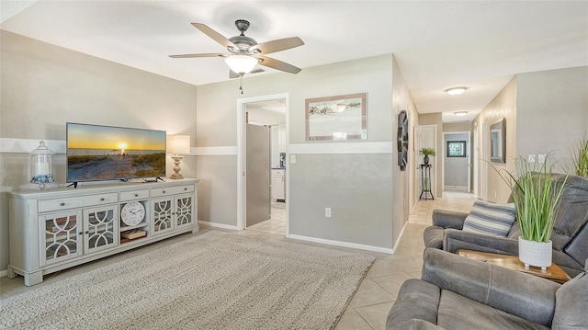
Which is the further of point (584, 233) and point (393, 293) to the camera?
point (393, 293)

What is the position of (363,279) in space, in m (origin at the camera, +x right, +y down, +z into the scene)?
(0.64, 1.06, 2.56)

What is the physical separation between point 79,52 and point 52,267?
235 cm

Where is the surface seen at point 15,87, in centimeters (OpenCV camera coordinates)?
(-273, -76, 271)

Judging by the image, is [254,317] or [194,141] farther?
[194,141]

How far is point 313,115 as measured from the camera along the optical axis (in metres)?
3.68

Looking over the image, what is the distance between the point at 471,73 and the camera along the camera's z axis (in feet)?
13.0

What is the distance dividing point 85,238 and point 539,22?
4.80 meters

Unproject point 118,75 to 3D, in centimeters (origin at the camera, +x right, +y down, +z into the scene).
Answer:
(-227, -115, 358)

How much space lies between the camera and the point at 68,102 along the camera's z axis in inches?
123

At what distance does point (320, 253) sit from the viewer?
3.22m

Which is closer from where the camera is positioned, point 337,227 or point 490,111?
point 337,227

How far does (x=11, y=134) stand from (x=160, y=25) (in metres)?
1.82

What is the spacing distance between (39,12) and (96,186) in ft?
5.62

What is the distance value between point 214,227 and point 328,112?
261 centimetres

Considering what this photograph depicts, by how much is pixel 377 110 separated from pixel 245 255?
7.51 ft

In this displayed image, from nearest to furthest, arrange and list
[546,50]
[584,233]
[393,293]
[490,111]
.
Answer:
[584,233] < [393,293] < [546,50] < [490,111]

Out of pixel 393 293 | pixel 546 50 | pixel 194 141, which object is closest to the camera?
pixel 393 293

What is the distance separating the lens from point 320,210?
368cm

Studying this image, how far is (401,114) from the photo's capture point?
3633 millimetres

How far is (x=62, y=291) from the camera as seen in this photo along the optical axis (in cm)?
231

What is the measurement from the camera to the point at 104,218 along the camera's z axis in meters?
3.00

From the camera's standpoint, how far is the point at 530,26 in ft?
8.38
